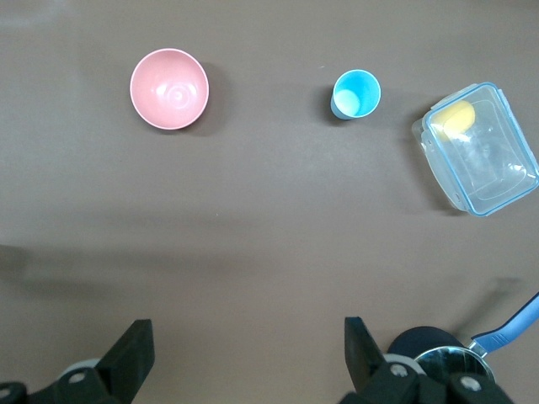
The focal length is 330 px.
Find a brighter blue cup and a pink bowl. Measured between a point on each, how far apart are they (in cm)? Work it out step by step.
Brighter blue cup: pixel (356, 90), depth ≈ 58.2 cm
Pink bowl: pixel (169, 88), depth ≈ 58.2 cm
Gap across the image ≈ 33.5 cm
Depth gap = 58.2 - 58.2 = 0.0 cm
Distance = √(gap across the image² + depth gap²) = √(33.5² + 0.0²) = 33.5 cm
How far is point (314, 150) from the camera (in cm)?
60.7
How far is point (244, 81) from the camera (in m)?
0.595
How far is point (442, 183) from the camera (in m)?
0.560
